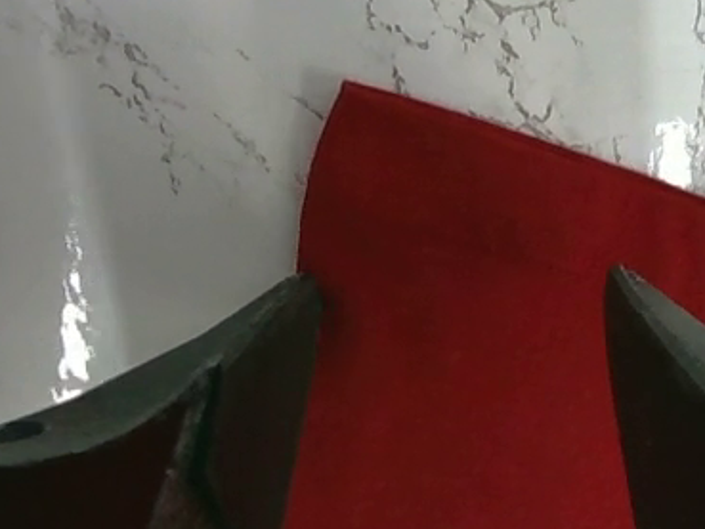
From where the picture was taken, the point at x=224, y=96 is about 14.4cm away.
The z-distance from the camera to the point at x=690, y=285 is 17.1cm.
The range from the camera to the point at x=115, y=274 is 14.9cm.
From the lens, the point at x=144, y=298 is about 15.1cm away.
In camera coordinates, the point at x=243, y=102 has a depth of 14.5cm.
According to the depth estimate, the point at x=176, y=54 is 14.0cm from the camera.
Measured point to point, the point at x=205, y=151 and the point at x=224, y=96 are 1.1cm apart.
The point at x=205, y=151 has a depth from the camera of 14.6cm.
